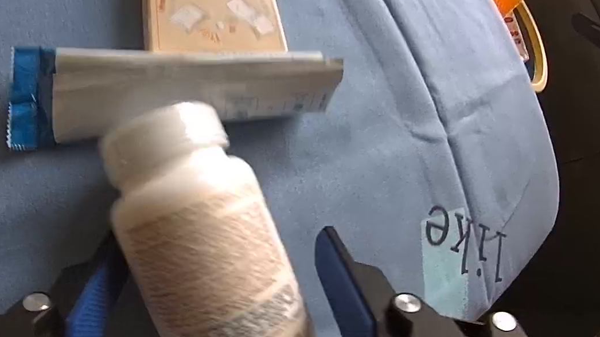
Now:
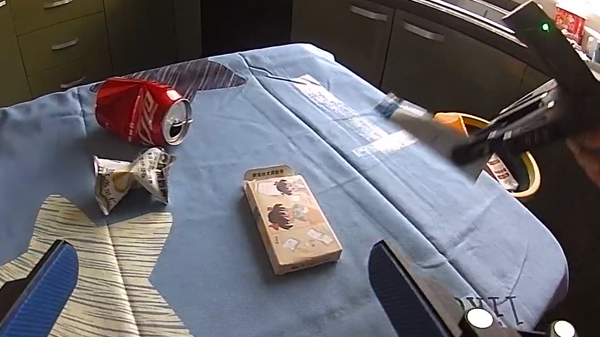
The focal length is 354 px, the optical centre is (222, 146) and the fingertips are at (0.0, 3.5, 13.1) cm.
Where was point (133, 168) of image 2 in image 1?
out of view
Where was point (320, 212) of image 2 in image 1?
out of view
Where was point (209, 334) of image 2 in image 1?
out of view
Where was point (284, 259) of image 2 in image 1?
[166, 44]
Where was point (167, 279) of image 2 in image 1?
out of view
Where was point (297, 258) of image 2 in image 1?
[193, 49]
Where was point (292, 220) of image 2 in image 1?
out of view
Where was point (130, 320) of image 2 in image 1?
out of view
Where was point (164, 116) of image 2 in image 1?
out of view
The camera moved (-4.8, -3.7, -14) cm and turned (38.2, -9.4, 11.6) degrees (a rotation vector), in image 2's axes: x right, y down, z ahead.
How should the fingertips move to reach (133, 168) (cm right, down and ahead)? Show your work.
Same point in image 1: out of view, so can't triangulate
Estimated depth ≈ 31.8 cm
Right of the camera ≈ -8.2 cm
Down from the camera ≈ 2.0 cm
From the fingertips = (right, down, depth) - fingertips = (-8.2, 2.0, 31.8) - (0.0, 3.5, 13.1) = (-8.2, -1.5, 18.7) cm
Would the fingertips close on that exact spot? no
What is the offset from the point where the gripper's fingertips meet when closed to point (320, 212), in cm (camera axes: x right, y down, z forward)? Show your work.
Same point in image 1: out of view, so can't triangulate
Estimated depth ≈ 30.7 cm
Right of the camera ≈ 8.9 cm
Down from the camera ≈ 5.9 cm
From the fingertips = (right, down, depth) - fingertips = (8.9, 5.9, 30.7) - (0.0, 3.5, 13.1) = (8.9, 2.4, 17.6) cm
Would the fingertips close on that exact spot? no
